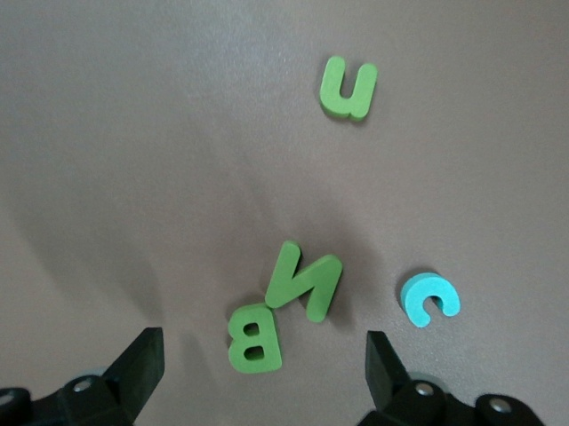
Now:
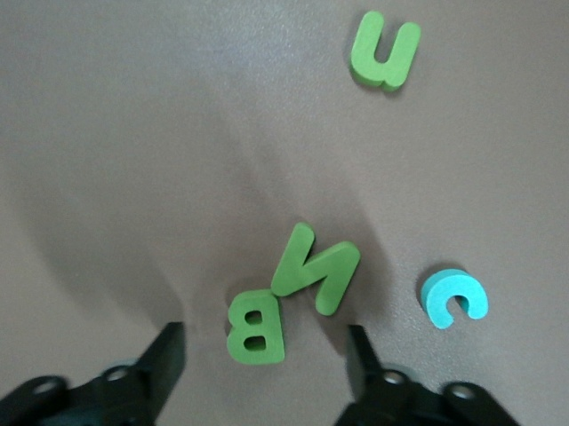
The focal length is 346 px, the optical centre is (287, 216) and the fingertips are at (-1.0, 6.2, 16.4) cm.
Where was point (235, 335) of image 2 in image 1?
[235, 347]
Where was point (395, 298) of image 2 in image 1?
[377, 303]
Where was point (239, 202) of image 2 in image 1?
[232, 226]
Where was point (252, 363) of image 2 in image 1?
[252, 372]
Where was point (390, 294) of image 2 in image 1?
[373, 299]
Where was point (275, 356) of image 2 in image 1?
[273, 364]
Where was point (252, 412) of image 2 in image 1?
[255, 419]
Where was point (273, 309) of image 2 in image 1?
[268, 320]
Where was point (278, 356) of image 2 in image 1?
[276, 364]
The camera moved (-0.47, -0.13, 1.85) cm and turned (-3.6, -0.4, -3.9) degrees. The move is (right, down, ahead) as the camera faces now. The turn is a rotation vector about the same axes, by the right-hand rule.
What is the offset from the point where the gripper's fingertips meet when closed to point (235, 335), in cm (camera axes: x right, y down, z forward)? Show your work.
Match in image 1: (235, 347)
Lens distortion: small
Without the rotation = (235, 347) rotated by (3.6, 0.4, 3.9) degrees = (231, 319)
Parallax in y = 319 - 335 = -16 px
Pixels from centre = 319 - 216 = 103 px
Depth = (focal length * move down - pixels from centre * move ahead) / parallax = (346 * (-0.13) - 103 * 1.85) / (-16) = (-44.98 - 190.55) / (-16) = -235.53 / (-16) = 14.7 cm
Right of the camera = (x - centre x) * depth / focal length = (235 - 287) * 14.7 / 346 = -2.2 cm
Down from the camera = (y - centre y) * depth / focal length = (335 - 216) * 14.7 / 346 = 5.1 cm
From the fingertips = (right, down, depth) - fingertips = (-2.2, 5.1, 14.7) - (-1.0, 6.2, 16.4) = (-1.2, -1.1, -1.7) cm
Between the fingers? maybe
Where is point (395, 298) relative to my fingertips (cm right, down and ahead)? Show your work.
Match in image 1: (377, 303)
Lens distortion: small
Without the rotation = (377, 303) rotated by (3.6, 0.4, 3.9) degrees = (373, 286)
Parallax in x = 373 - 395 = -22 px
Pixels from centre = 373 - 287 = 86 px
Depth = (focal length * move right - pixels from centre * move ahead) / parallax = (346 * (-0.47) - 86 * 1.85) / (-22) = (-162.62 - 159.1) / (-22) = -321.72 / (-22) = 14.6 cm
Right of the camera = (x - centre x) * depth / focal length = (395 - 287) * 14.6 / 346 = 4.6 cm
Down from the camera = (y - centre y) * depth / focal length = (298 - 216) * 14.6 / 346 = 3.5 cm
From the fingertips = (right, down, depth) - fingertips = (4.6, 3.5, 14.6) - (-1.0, 6.2, 16.4) = (5.6, -2.7, -1.8) cm
Between the fingers? no
